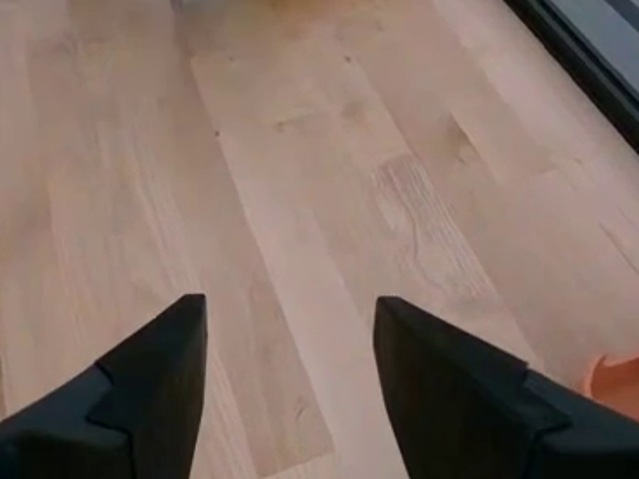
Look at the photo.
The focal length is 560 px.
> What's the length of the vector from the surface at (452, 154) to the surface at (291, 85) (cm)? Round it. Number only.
14
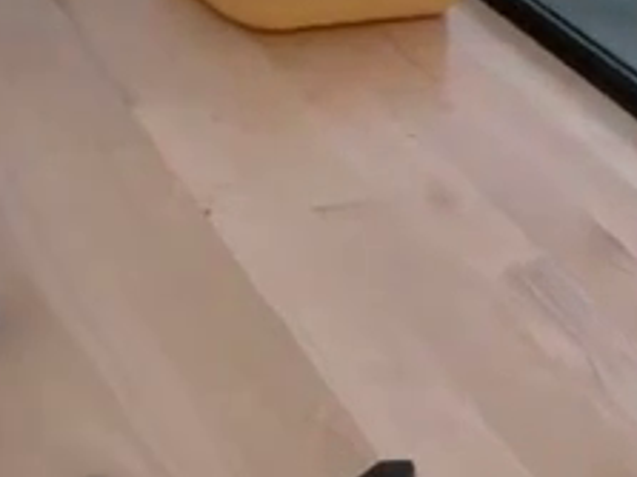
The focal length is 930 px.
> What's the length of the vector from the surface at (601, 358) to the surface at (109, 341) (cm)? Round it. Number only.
19
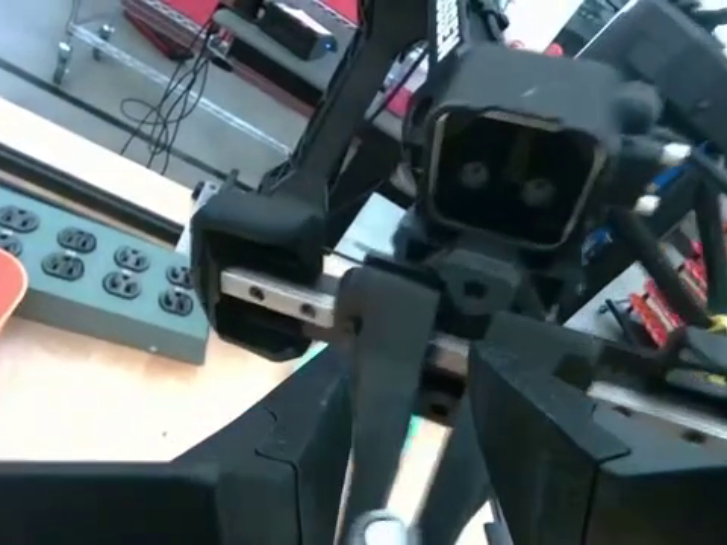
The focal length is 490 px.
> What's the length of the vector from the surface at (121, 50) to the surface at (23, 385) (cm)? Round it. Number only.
225
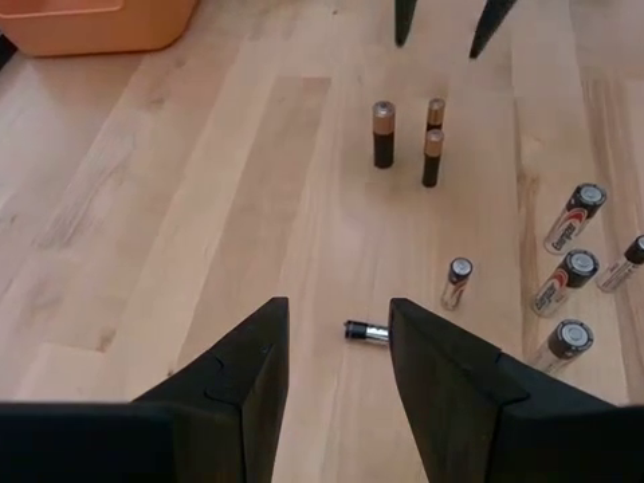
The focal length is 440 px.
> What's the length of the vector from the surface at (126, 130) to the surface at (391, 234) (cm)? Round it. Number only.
24
